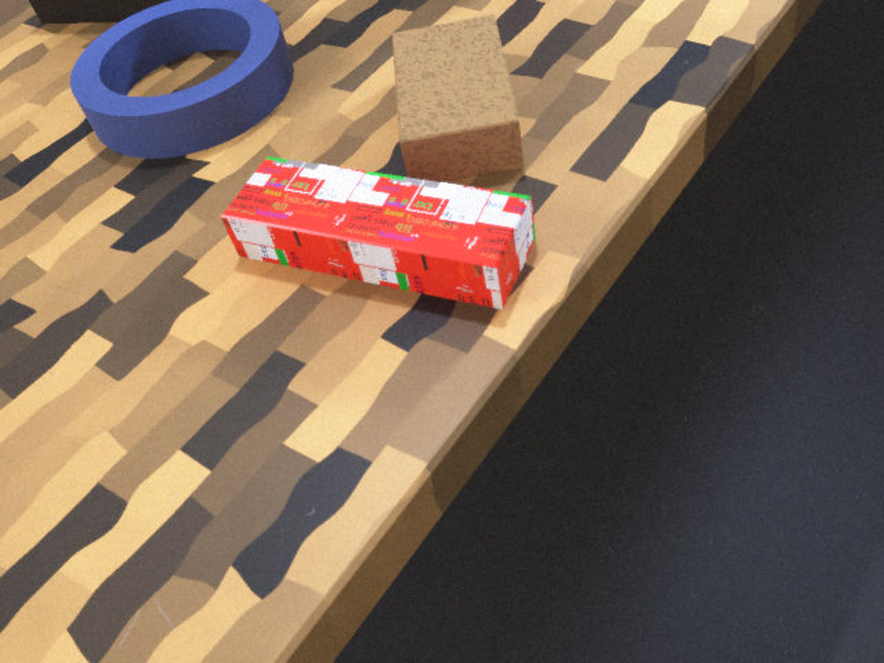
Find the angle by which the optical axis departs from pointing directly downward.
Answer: around 41°
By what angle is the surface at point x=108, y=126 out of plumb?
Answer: around 1°
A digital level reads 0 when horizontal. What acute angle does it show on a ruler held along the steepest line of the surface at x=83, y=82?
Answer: around 0°
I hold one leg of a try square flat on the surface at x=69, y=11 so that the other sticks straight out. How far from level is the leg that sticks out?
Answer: around 0°
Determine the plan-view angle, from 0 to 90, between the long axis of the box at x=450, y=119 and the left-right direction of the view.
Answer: around 86°
